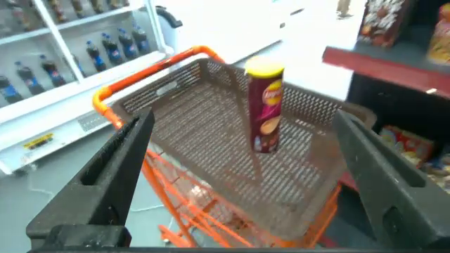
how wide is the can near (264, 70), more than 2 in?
Yes
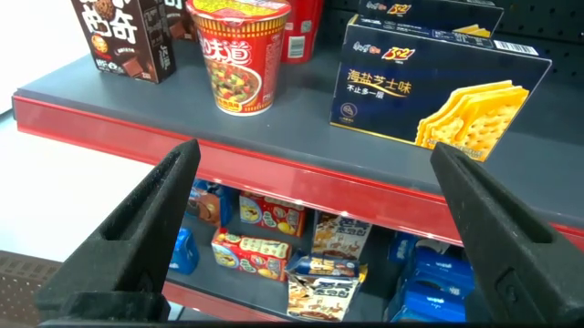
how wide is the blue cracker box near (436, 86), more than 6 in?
No
